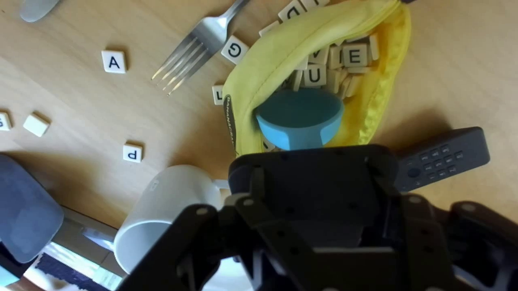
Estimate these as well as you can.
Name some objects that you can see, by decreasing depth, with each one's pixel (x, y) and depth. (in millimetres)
- black remote control: [453, 152], 277 mm
- white mug: [175, 188], 264 mm
- silver fork: [209, 36], 255 mm
- yellow banana pouch: [275, 55], 215 mm

